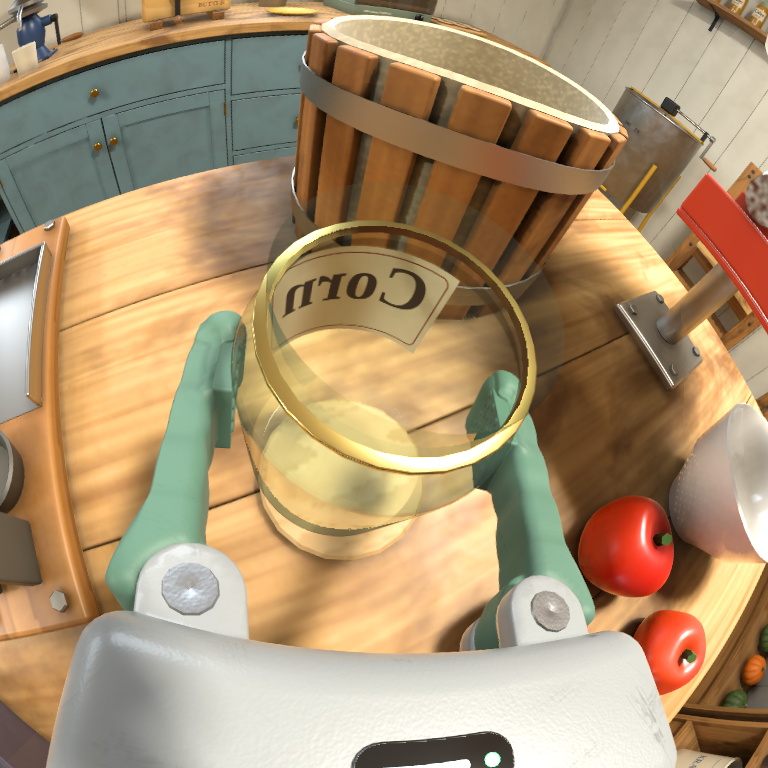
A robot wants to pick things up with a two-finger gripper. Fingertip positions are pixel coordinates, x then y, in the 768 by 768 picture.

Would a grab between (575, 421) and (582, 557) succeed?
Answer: No

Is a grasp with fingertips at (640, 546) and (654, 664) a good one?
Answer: No

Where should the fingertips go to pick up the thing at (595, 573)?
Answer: [[614, 481], [627, 614]]

